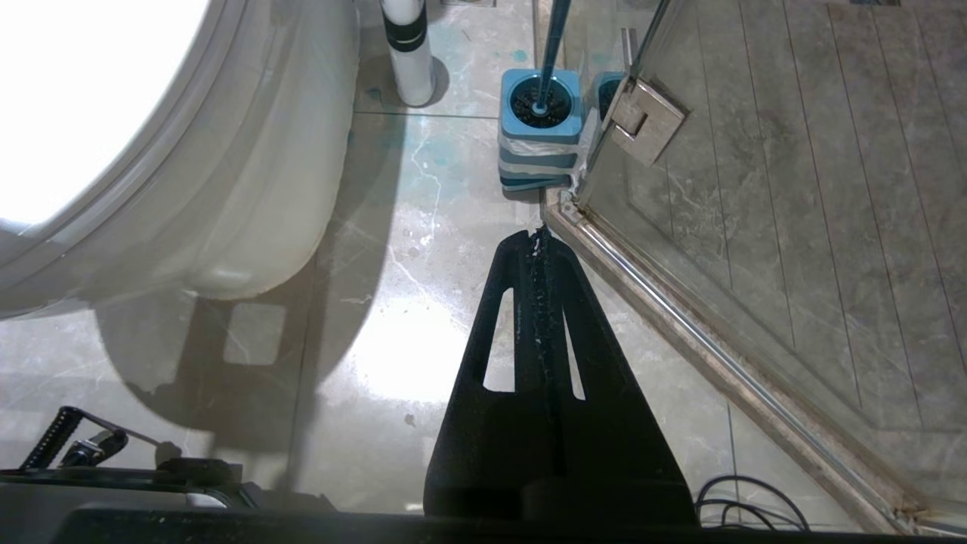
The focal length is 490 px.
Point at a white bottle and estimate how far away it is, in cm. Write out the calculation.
Location: (404, 38)
Edge pixels: (391, 54), (429, 48)
Size in the image = √((429 − 391)² + (54 − 48)²) = 38 px
True size ≈ 5.3 cm
Depth = focal length × true size ÷ size in the image = 490 × 5.3 ÷ 38 = 68.3 cm
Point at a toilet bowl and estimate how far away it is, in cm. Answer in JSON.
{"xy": [176, 100], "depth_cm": 23.9}
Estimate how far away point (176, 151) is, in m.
0.26
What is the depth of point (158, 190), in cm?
26.0
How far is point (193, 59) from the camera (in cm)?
23.8
